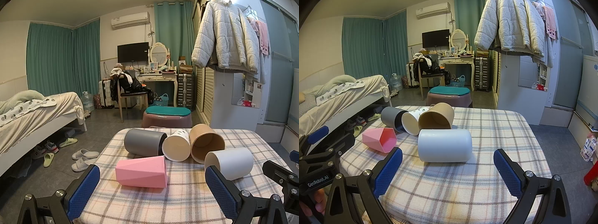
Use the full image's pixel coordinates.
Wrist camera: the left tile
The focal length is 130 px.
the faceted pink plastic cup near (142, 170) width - 6 cm
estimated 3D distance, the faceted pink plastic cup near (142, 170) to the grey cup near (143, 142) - 10 cm
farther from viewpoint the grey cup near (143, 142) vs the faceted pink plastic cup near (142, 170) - The grey cup
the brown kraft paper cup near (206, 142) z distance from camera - 34 cm
